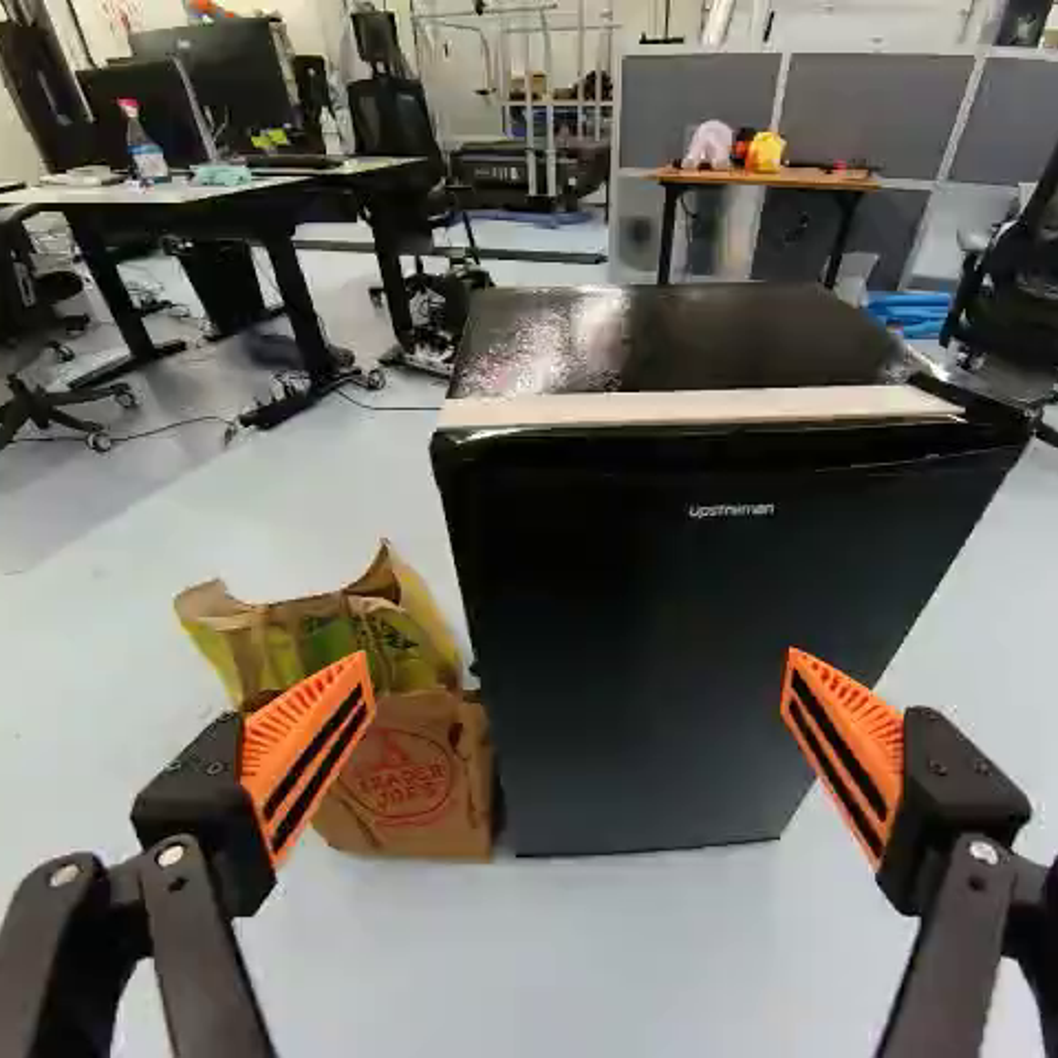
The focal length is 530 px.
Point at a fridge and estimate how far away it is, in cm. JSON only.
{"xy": [662, 664], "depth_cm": 54.3}
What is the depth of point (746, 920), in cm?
79.5
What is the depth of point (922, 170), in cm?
250.1
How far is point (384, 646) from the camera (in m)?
1.00
